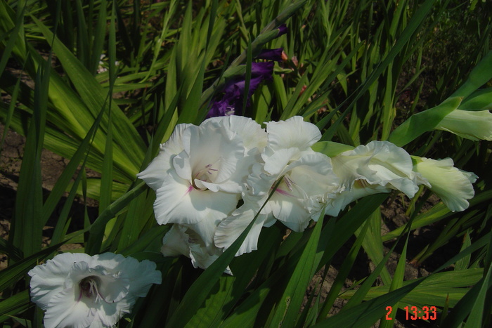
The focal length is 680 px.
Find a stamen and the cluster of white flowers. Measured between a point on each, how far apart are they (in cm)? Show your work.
Stamen: pixel (91, 289), depth ~ 63.9 cm
Cluster of white flowers: pixel (264, 161), depth ~ 57.8 cm
Offset across the image ~ 20.2 cm
Depth offset = 63.9 - 57.8 = 6.1 cm
Straight-line distance = sqrt(offset across the image**2 + depth offset**2) = sqrt(20.2**2 + 6.1**2) = 21.1 cm
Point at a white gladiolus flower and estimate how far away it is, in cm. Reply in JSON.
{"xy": [290, 189], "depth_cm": 60.8}
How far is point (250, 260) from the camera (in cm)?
72.1
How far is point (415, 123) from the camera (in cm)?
61.8
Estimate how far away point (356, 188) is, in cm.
60.9
